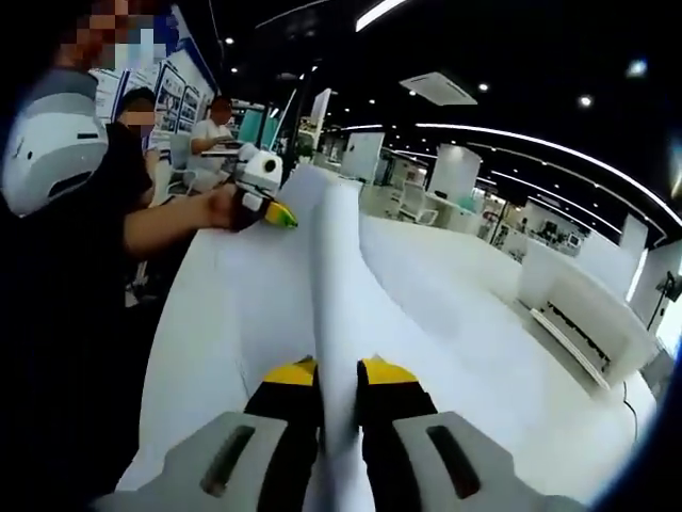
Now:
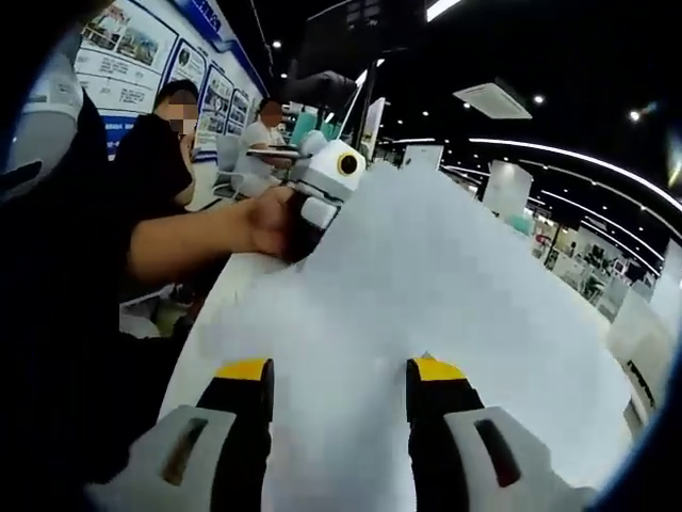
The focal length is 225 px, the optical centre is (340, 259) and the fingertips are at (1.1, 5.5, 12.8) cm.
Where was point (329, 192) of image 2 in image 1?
[259, 185]
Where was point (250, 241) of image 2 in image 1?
[211, 220]
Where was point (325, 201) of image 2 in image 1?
[257, 194]
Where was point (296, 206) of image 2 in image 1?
[238, 199]
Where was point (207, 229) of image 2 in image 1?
[181, 215]
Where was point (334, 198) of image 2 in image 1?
[261, 187]
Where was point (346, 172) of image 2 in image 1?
[269, 171]
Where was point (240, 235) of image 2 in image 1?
[204, 216]
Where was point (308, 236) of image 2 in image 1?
[249, 215]
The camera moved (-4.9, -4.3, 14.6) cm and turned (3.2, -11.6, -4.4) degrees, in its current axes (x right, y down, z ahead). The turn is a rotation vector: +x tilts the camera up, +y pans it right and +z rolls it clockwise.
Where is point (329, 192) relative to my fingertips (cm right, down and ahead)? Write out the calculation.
Match in image 1: (259, 185)
Lens distortion: too large to triangulate
Estimated depth ~ 24.2 cm
Right of the camera ~ -1.1 cm
Down from the camera ~ -7.4 cm
Offset = (right, down, depth) - fingertips = (-1.1, -7.4, 24.2) - (1.1, 5.5, 12.8) = (-2.2, -12.9, 11.4) cm
Is that point where the fingertips would close? no
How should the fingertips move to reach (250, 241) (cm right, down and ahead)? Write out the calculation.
Match in image 1: (211, 220)
Lens distortion: too large to triangulate
Estimated depth ~ 26.5 cm
Right of the camera ~ -11.1 cm
Down from the camera ~ -2.2 cm
Offset = (right, down, depth) - fingertips = (-11.1, -2.2, 26.5) - (1.1, 5.5, 12.8) = (-12.2, -7.7, 13.7) cm
Is that point where the fingertips would close? no
